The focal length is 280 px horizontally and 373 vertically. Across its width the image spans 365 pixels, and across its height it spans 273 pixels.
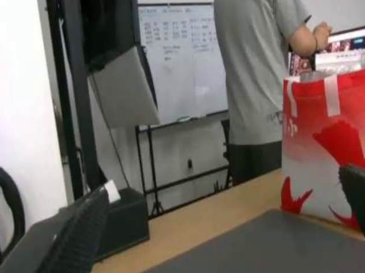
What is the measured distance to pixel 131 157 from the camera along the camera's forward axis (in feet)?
9.843

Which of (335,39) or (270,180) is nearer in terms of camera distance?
(270,180)

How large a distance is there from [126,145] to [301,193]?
245.1 cm

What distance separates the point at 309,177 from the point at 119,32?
57.9 cm

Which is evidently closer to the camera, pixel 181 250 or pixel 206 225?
pixel 181 250

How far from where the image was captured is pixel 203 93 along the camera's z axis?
304.3 centimetres

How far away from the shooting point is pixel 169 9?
2.841 metres

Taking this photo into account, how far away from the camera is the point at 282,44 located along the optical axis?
128.2 centimetres

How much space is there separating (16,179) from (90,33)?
41.8cm

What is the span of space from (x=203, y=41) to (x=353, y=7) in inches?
98.02

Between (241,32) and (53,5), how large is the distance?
33.67 inches

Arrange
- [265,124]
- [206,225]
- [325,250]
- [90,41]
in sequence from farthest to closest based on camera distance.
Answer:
[265,124], [90,41], [206,225], [325,250]

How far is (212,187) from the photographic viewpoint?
3.279 meters

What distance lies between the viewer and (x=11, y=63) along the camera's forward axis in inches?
27.51

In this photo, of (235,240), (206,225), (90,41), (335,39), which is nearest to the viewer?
(235,240)

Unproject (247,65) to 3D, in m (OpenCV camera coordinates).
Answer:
(0.305, -0.246, 1.289)

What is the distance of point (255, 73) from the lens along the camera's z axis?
1270mm

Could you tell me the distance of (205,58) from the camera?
9.950 feet

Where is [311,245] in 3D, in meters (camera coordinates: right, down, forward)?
(0.296, 0.187, 0.609)

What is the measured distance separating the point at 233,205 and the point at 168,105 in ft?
6.747

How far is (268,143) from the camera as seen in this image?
1.224 metres

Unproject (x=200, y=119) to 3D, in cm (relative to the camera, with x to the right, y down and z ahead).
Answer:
(20.7, -13.7, 305.0)

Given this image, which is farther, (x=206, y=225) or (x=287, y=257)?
(x=206, y=225)
